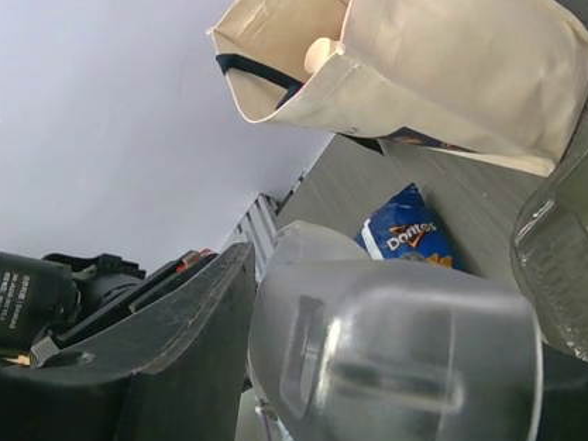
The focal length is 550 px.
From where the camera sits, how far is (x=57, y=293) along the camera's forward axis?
329mm

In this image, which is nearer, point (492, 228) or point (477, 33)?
point (477, 33)

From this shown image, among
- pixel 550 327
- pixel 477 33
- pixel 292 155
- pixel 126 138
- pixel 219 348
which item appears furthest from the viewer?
pixel 292 155

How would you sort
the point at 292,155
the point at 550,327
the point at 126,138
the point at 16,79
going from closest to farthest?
the point at 550,327, the point at 16,79, the point at 126,138, the point at 292,155

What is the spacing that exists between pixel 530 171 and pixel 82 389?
551mm

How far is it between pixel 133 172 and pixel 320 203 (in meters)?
0.295

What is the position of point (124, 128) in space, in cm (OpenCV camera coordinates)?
(-24.5, -13.4, 81.7)

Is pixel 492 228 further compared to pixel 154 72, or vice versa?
pixel 154 72

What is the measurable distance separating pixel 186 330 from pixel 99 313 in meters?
0.234

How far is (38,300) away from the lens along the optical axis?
32.4 centimetres

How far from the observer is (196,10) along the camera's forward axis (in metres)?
0.731

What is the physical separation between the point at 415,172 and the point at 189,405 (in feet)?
2.028

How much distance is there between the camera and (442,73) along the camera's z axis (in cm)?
43.7

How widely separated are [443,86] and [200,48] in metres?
0.432

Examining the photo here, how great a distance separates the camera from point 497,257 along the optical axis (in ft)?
1.797

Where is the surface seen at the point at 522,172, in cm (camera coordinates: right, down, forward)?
(23.4, -4.9, 54.8)

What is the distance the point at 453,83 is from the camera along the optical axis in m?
0.445

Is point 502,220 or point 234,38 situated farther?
point 234,38

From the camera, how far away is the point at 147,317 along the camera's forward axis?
0.096 meters

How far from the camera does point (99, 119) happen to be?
796 mm

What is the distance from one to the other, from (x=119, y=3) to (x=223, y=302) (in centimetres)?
69.4

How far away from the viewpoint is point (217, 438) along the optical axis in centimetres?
10.6

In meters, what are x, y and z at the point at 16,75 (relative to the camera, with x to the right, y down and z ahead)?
(-0.357, -0.188, 0.726)
